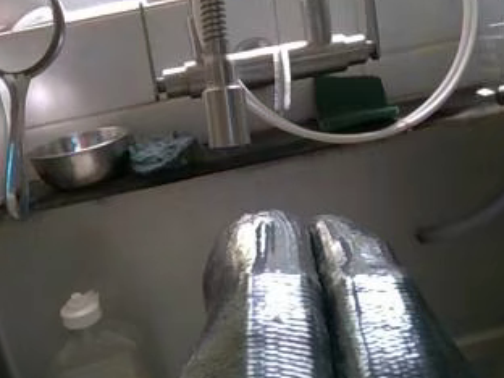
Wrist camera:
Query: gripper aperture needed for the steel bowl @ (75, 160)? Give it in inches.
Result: 3.0in or so.
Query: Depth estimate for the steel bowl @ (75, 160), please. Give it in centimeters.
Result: The steel bowl @ (75, 160) sits about 51.4cm away.
